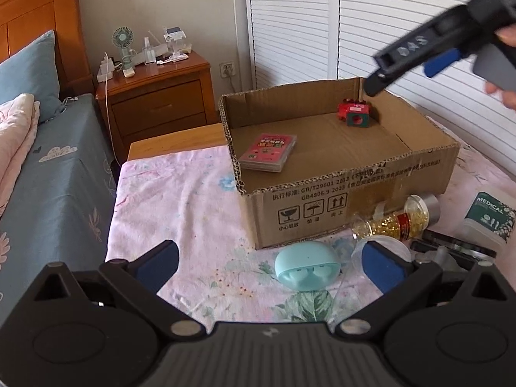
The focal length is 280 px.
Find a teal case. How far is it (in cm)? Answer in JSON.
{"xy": [304, 267], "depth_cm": 21.0}
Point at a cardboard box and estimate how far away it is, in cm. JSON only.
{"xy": [300, 207], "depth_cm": 22.5}
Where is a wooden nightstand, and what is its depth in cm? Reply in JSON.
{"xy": [169, 97], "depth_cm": 100.2}
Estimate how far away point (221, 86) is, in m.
1.421
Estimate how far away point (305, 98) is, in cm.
40.7
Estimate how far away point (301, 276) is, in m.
0.208
